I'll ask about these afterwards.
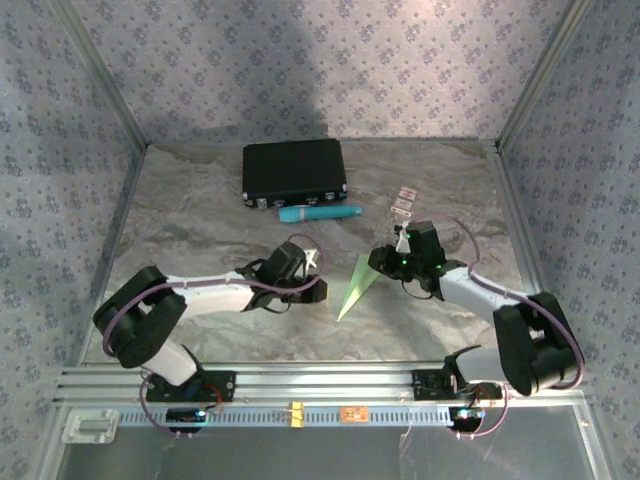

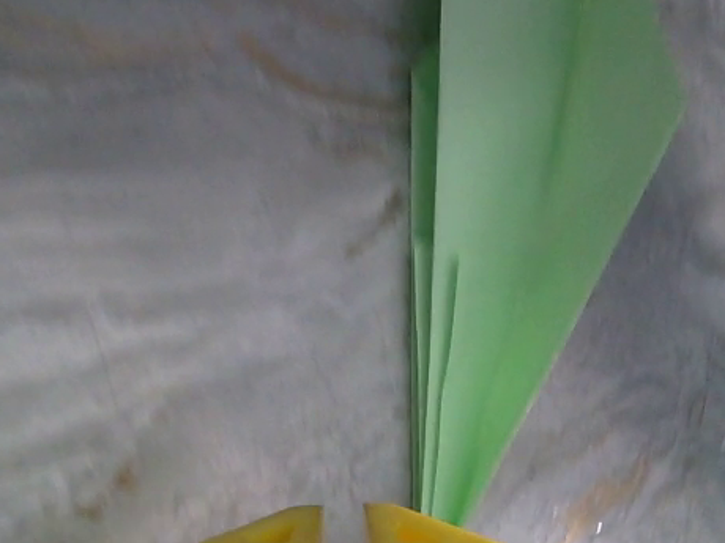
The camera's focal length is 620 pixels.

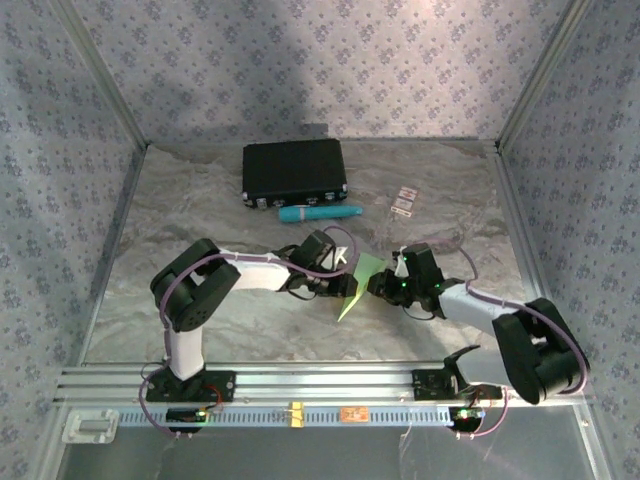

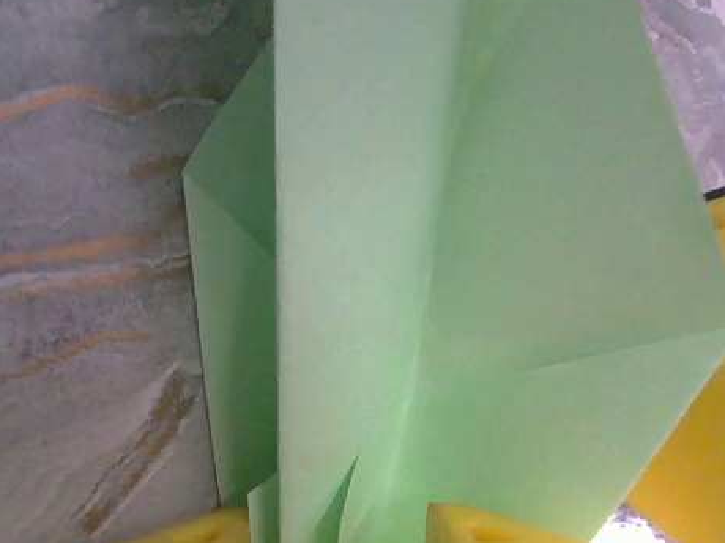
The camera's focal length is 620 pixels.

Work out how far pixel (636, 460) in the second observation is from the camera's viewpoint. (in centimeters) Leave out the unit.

21.7

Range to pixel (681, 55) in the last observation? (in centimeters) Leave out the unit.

20.0

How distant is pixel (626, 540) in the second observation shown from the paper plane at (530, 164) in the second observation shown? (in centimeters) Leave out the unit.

13.6

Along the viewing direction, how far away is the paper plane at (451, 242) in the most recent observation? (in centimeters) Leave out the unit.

9.9

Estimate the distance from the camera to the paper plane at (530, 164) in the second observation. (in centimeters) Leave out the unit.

17.6

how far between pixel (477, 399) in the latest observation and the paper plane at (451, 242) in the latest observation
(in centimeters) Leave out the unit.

2.5

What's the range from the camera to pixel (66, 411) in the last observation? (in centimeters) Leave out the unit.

7.3

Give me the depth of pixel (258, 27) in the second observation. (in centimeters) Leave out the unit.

12.7

